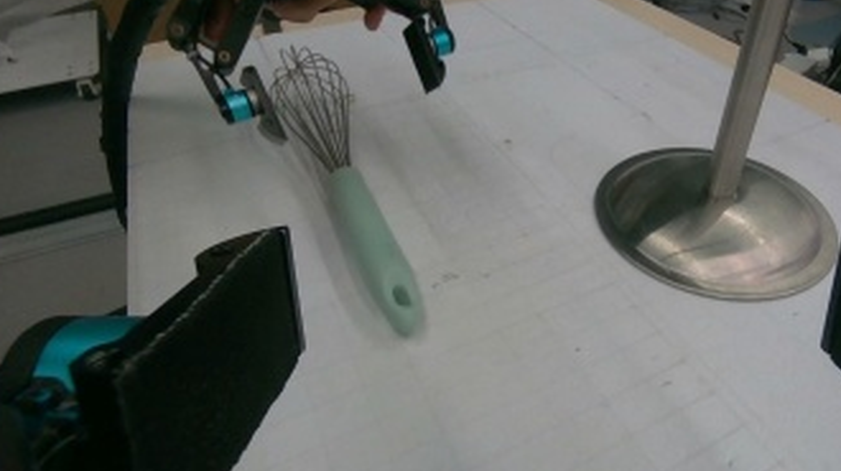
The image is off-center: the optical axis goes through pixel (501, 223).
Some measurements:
(1) With axes x right, y down, z forward, give the vector in cm that goes from the camera to the whisk.
Solution: (-16.8, -11.6, 48.4)
(2) quick one: x, y, z of the pale green handle from the camera in cm? axes x right, y down, z forward.
Solution: (-7.5, 0.4, 30.6)
